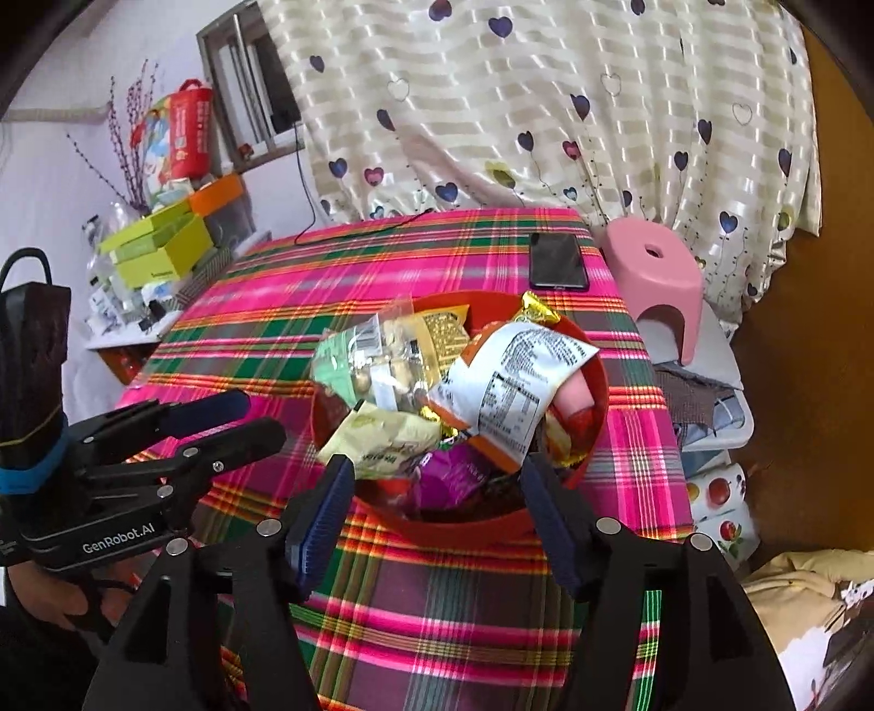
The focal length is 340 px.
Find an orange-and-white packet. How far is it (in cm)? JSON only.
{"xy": [498, 388], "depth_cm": 17.9}
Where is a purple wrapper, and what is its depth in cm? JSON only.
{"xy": [450, 475], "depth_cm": 18.7}
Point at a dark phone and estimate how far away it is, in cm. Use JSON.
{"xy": [556, 265], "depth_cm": 40.6}
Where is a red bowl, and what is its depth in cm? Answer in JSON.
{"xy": [447, 529], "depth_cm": 16.5}
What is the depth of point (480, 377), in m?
0.185
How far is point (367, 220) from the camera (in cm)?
67.4
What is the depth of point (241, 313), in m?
0.482
